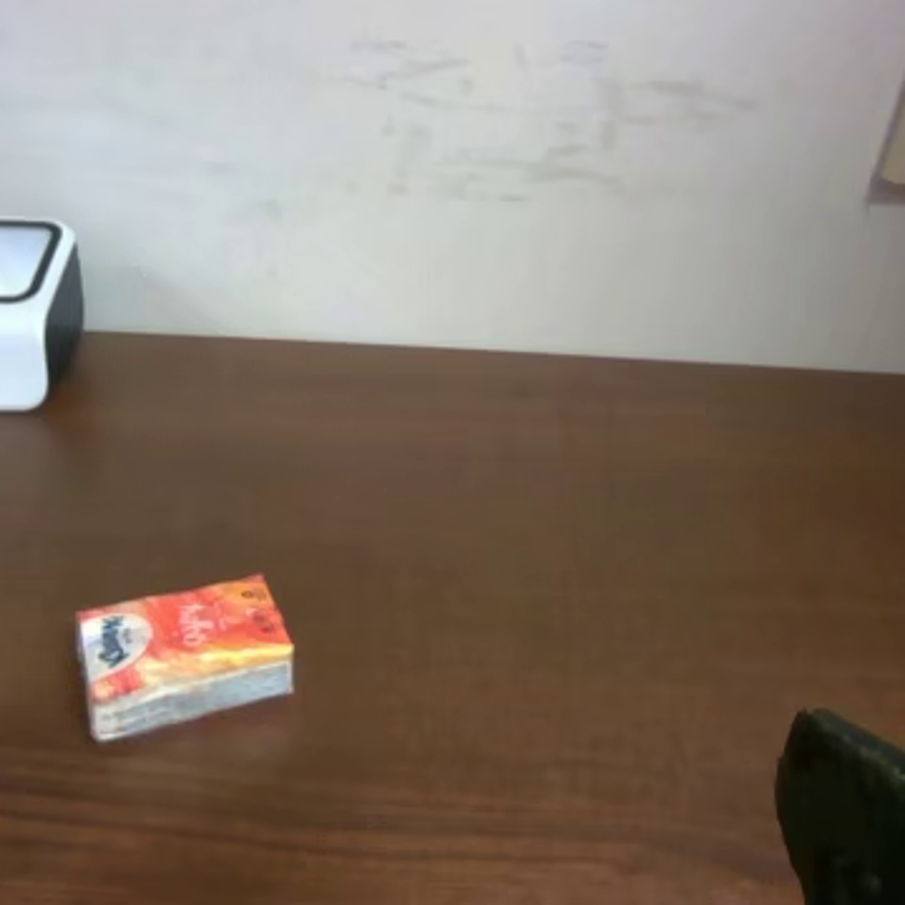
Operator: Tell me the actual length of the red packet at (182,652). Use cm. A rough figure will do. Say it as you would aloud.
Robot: Seven centimetres
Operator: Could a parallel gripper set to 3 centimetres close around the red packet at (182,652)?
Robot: No
